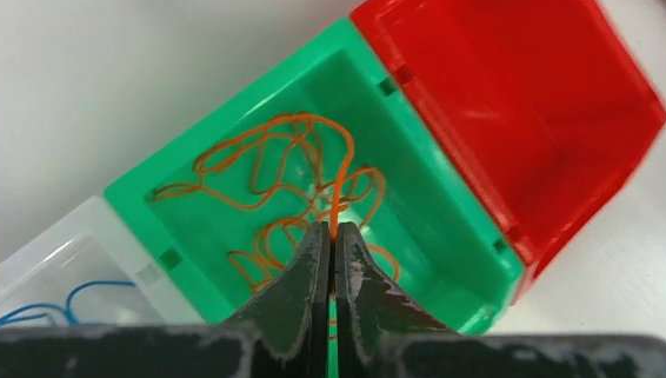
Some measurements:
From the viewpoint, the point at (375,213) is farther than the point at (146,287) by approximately 4.2 inches.
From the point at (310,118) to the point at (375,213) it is 2.7 inches.
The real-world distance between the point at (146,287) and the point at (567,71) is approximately 9.7 inches.
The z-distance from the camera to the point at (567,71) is 11.2 inches.
